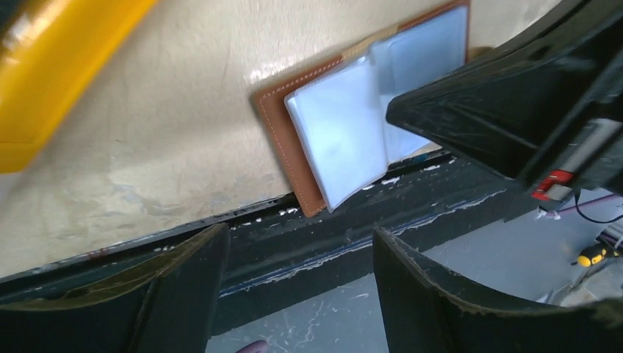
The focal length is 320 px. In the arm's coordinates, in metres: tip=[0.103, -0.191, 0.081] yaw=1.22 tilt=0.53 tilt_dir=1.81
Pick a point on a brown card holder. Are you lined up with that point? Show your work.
Brown card holder: at (269, 97)
Going straight down, the gripper lands at: (253, 162)
Error right in the picture ≈ 0.011 m
Error up in the picture ≈ 0.042 m
Picture right, in the arm's axes = (cos(yaw), sin(yaw)) = (cos(1.22), sin(1.22)) = (0.344, 0.939)
Picture up, in the arm's axes = (-sin(yaw), cos(yaw)) = (-0.939, 0.344)
Move = error right × picture right + error up × picture up = 0.011 × (0.344, 0.939) + 0.042 × (-0.939, 0.344) = (-0.036, 0.025) m
Target = tip + move = (0.103, -0.191) + (-0.036, 0.025) = (0.067, -0.166) m
Length of the move = √((-0.036)² + 0.025²) = 0.044 m
Lined up (within 0.02 m)? 0.044 ≥ 0.02, so no
